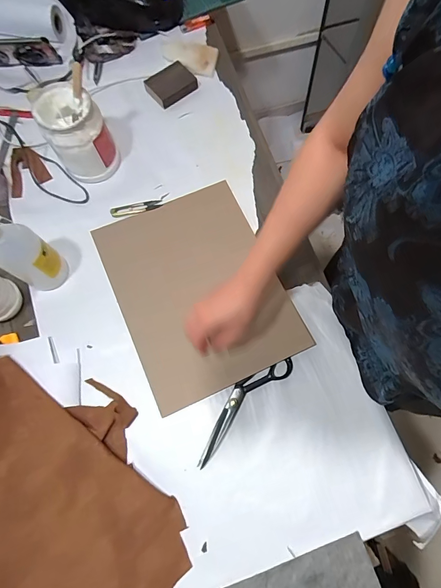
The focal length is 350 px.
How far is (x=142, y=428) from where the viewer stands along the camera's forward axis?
61.5cm

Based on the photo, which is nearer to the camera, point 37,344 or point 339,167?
point 339,167

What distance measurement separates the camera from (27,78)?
0.96 meters

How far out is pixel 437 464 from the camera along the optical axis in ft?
4.19

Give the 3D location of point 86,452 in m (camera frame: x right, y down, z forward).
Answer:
(-0.224, 0.270, 0.594)

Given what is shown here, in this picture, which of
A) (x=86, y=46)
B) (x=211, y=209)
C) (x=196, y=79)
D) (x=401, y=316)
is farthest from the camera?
(x=86, y=46)

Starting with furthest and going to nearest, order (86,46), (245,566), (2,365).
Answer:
(86,46)
(2,365)
(245,566)

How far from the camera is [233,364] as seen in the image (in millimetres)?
648

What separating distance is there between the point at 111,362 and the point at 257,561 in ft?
1.39

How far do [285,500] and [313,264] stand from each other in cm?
43.3

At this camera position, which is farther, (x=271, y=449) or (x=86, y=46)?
(x=86, y=46)

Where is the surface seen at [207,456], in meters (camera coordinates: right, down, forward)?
(-0.020, 0.282, 0.591)

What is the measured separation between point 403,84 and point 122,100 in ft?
2.81

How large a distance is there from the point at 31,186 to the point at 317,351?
0.71 metres

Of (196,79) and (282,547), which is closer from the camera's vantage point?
(282,547)

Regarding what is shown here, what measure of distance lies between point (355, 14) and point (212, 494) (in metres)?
1.85

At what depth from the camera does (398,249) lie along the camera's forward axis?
9.60 inches

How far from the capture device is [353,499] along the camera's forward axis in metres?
0.56

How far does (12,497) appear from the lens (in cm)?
55.8

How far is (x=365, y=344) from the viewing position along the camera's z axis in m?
0.56

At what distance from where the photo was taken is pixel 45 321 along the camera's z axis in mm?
693

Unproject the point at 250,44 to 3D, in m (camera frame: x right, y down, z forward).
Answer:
(0.150, -1.180, 1.680)

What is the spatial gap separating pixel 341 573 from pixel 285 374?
32.3cm
